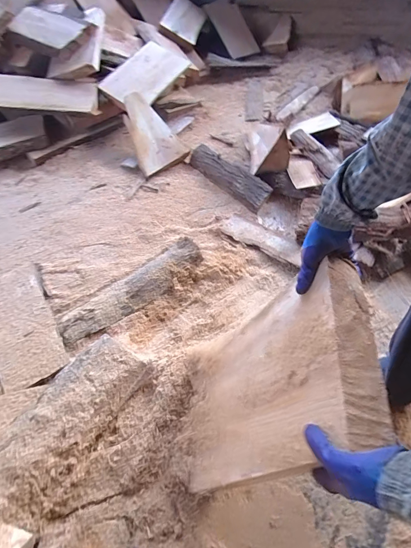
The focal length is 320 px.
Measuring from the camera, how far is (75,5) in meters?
1.80

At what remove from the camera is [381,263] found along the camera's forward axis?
3.509 ft

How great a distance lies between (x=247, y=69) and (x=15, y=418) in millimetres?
2353

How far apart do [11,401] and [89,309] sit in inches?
12.26

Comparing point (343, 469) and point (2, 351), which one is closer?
point (343, 469)

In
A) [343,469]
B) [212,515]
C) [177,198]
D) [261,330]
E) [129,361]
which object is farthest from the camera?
[177,198]

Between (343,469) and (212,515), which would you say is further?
(212,515)

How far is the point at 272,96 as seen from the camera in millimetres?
1936

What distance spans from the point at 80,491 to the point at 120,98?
1.73 metres

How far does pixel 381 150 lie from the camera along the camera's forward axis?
38.8 centimetres

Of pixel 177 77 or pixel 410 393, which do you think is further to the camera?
pixel 177 77

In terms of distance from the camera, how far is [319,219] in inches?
20.36

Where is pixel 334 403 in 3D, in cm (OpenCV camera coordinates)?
(17.2, 16.7, 42.6)

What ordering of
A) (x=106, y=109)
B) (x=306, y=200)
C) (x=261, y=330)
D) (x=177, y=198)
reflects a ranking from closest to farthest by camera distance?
(x=261, y=330) → (x=306, y=200) → (x=177, y=198) → (x=106, y=109)

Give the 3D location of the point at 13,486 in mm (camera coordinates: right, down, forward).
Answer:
(-425, 470, 813)

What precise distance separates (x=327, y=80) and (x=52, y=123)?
1.77 m

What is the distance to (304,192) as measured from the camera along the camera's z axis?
48.65 inches

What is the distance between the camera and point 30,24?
1.84 metres

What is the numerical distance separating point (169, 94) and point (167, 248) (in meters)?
1.21

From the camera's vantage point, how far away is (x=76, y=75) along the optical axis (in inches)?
68.99

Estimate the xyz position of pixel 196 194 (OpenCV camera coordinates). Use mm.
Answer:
(-35, -378, 1465)

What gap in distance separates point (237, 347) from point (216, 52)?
7.919 feet

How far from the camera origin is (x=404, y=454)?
0.36 m
